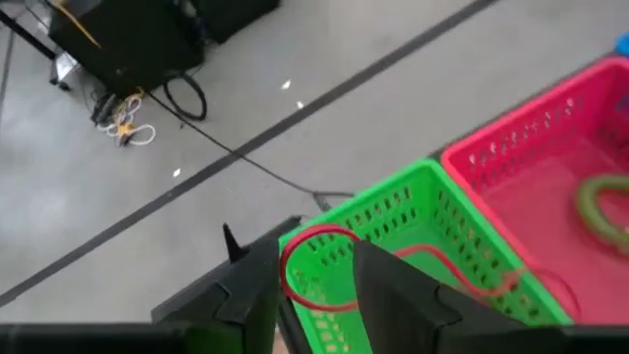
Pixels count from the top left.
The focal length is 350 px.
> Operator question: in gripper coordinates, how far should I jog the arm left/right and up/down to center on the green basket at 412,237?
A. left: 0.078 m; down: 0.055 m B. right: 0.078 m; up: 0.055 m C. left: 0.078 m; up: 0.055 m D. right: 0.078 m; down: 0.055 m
D. right: 0.078 m; down: 0.055 m
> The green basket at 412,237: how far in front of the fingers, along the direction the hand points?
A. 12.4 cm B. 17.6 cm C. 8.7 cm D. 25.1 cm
A. 12.4 cm
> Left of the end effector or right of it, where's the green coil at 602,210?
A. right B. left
A. right
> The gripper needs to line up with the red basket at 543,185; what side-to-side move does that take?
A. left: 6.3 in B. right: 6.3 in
B. right: 6.3 in
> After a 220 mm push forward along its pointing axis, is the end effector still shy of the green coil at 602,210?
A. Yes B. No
B. No
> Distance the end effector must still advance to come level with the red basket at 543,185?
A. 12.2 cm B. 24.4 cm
A. 12.2 cm
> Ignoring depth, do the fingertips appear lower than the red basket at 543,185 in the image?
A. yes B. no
A. yes
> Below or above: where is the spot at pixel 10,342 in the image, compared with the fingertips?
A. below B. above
A. below
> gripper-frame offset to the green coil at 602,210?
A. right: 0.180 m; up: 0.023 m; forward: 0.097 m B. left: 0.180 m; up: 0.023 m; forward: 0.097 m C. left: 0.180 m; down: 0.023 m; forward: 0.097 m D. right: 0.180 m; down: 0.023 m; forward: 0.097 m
D. right: 0.180 m; down: 0.023 m; forward: 0.097 m
